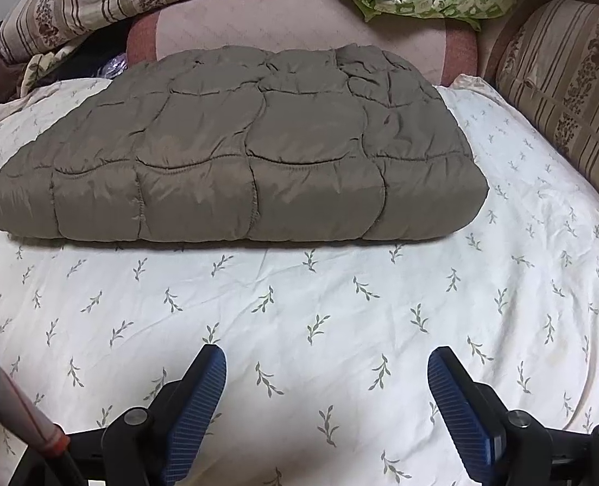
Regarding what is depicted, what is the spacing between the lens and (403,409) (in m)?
0.195

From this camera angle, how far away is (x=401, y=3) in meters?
0.481

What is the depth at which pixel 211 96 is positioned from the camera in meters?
0.292

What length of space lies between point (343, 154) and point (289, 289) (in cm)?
11.7

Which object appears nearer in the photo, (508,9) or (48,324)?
(48,324)

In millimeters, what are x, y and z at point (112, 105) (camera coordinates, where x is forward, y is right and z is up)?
(288, -197, 144)

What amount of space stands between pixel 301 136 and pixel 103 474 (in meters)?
0.254

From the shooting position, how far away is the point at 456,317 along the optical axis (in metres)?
0.237

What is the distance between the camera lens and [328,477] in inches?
6.66

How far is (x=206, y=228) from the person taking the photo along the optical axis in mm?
264

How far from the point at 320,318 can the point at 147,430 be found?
0.186 metres

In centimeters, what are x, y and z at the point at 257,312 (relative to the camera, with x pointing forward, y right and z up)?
(25.1, -3.2, -5.3)

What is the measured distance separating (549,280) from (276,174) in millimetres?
264

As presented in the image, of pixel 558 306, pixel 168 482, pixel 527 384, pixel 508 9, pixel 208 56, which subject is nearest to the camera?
pixel 168 482

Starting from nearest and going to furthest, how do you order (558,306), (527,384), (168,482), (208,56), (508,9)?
1. (168,482)
2. (527,384)
3. (558,306)
4. (208,56)
5. (508,9)

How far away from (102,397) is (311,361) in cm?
16.0

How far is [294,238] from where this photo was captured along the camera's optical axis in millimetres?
277

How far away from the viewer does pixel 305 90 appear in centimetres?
30.4

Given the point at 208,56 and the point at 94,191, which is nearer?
the point at 94,191

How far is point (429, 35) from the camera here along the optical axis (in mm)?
575

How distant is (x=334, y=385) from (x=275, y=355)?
0.046 meters

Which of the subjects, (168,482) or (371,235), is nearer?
(168,482)

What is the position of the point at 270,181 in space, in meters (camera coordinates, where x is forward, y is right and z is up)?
(0.248, -0.022, 0.046)
